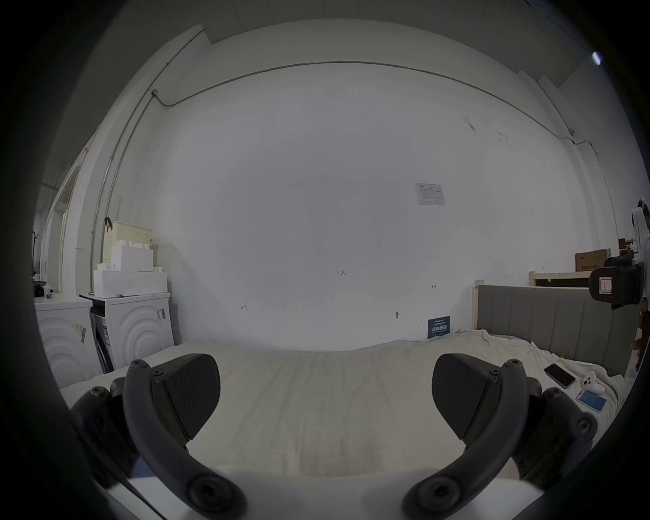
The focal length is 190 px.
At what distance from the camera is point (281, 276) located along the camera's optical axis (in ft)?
3.832

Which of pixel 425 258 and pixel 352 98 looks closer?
pixel 425 258

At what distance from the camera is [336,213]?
46.50 inches

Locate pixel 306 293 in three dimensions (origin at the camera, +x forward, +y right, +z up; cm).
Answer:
(115.4, -11.6, -20.0)

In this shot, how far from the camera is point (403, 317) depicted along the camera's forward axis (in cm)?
111.7

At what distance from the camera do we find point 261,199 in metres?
1.210

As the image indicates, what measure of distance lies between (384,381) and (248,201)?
4.277 ft

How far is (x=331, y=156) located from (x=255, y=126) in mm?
729

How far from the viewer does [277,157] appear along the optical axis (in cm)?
122.8

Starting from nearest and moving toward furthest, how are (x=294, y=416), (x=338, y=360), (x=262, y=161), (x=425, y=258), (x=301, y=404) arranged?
(x=294, y=416)
(x=301, y=404)
(x=338, y=360)
(x=425, y=258)
(x=262, y=161)

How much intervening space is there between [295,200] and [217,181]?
0.669 m

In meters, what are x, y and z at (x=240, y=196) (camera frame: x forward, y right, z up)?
(1.220, -0.596, 0.451)

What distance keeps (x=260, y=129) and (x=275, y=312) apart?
140.3cm

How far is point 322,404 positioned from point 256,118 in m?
1.943

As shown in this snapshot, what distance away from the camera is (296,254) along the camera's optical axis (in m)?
1.174

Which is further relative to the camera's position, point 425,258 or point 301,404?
point 425,258

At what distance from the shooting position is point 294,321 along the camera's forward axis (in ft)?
3.750

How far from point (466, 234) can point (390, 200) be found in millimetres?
625

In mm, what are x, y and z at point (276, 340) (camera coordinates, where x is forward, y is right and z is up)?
(1136, -313, -514)

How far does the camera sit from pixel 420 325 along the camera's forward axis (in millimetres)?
1106

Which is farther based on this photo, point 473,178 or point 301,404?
point 473,178

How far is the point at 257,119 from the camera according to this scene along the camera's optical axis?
1271mm

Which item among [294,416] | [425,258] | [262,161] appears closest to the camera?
[294,416]
